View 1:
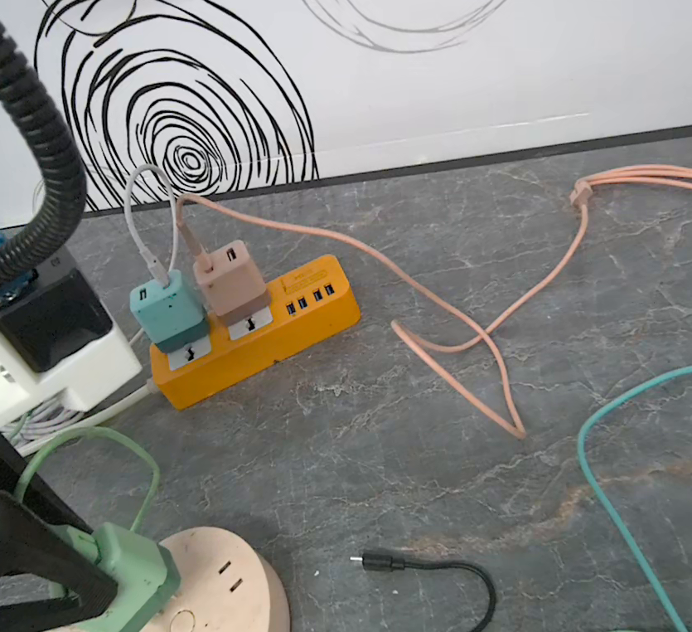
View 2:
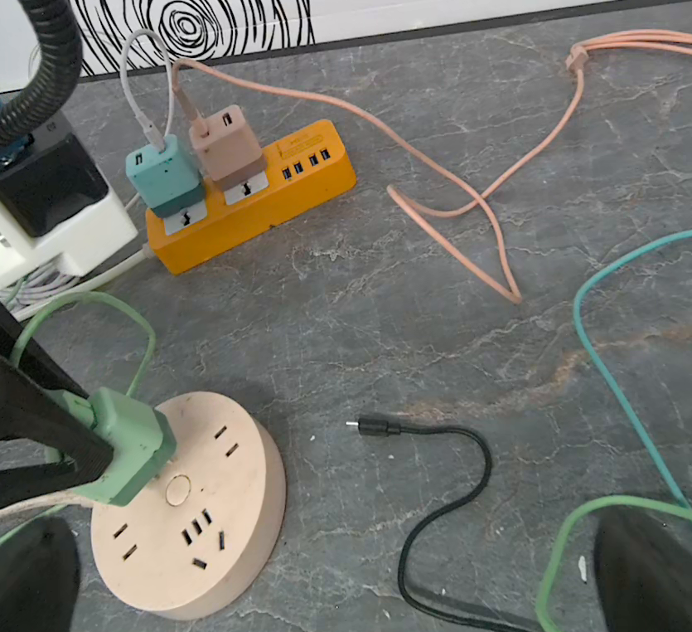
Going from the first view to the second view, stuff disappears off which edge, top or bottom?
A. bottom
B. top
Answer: B. top
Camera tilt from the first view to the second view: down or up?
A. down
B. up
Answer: A. down
